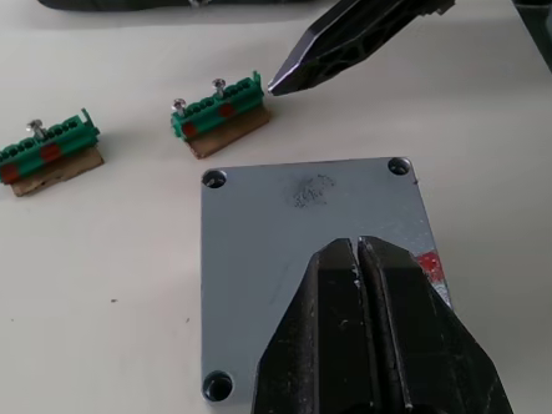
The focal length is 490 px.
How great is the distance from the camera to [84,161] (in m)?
0.24

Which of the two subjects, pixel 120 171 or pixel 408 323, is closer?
pixel 408 323

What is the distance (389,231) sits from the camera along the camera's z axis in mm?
150

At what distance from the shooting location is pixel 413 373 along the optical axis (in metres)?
0.06

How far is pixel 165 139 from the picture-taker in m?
0.25

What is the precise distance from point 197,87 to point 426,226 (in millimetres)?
161

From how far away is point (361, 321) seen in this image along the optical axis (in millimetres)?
67

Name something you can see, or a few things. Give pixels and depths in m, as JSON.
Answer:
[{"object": "lid", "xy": [308, 242], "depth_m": 0.148}]

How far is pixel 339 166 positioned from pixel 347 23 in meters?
0.07

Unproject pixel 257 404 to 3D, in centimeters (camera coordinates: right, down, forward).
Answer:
(-0.2, 2.4, 5.9)

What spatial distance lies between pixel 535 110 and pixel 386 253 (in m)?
0.22

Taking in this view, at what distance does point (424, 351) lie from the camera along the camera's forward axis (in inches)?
2.44

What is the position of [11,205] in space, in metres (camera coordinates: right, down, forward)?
(-0.119, -0.001, 0.228)

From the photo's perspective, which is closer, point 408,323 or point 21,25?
point 408,323

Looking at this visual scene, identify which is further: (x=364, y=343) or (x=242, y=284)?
(x=242, y=284)

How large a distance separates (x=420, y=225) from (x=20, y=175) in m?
0.18

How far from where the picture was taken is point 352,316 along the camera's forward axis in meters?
0.07

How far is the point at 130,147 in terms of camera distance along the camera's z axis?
24.6 cm
